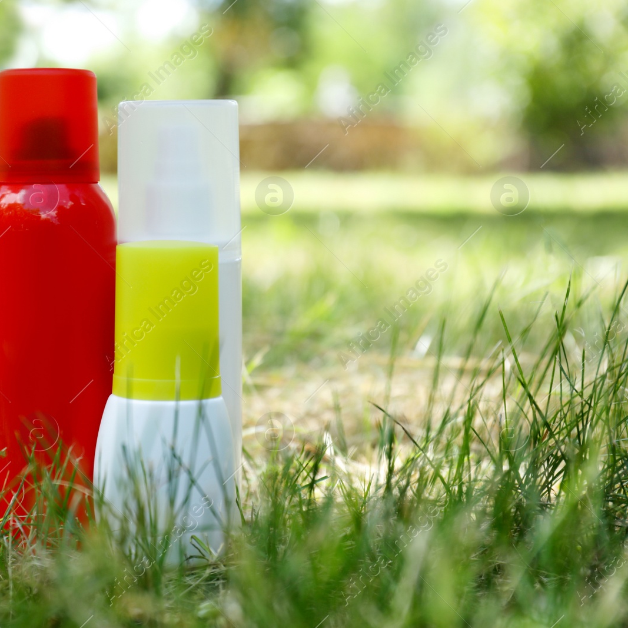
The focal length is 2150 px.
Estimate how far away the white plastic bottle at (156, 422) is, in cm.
71.1
